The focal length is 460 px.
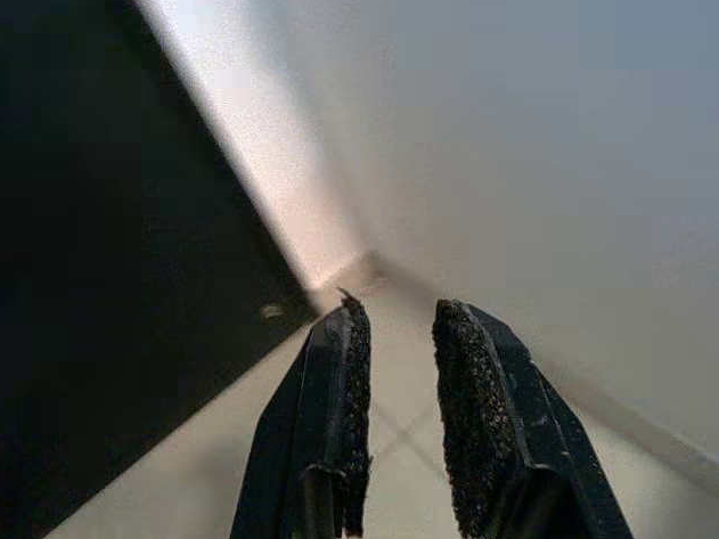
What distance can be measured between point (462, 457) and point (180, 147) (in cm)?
83.7

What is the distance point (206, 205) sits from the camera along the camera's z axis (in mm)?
873

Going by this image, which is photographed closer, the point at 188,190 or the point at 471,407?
the point at 471,407

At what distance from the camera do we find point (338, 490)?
0.229ft

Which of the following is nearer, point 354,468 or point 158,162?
point 354,468

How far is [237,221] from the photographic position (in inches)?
36.33

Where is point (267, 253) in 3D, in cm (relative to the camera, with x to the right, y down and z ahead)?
(-19.9, -3.4, 99.4)

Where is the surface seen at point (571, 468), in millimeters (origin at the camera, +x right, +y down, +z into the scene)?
(30, 28, 65)

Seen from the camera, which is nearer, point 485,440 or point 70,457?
point 485,440

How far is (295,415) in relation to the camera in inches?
2.93

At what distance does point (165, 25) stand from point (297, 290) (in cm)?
59.1

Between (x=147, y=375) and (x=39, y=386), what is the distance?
18.2 centimetres

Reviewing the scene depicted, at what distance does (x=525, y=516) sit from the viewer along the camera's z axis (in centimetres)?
7.0

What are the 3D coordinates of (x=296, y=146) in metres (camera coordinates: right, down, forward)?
(-0.128, -0.251, 0.941)

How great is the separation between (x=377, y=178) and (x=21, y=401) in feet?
2.514

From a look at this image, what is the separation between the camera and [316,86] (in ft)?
2.902

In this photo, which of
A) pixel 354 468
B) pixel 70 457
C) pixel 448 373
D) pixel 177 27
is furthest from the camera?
pixel 70 457

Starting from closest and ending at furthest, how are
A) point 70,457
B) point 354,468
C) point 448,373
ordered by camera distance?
1. point 354,468
2. point 448,373
3. point 70,457

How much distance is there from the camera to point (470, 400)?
0.270ft

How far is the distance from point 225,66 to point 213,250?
0.340 metres

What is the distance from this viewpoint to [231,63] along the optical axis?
0.812m

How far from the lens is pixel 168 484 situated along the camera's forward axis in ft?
3.160

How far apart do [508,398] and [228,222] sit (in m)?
0.891
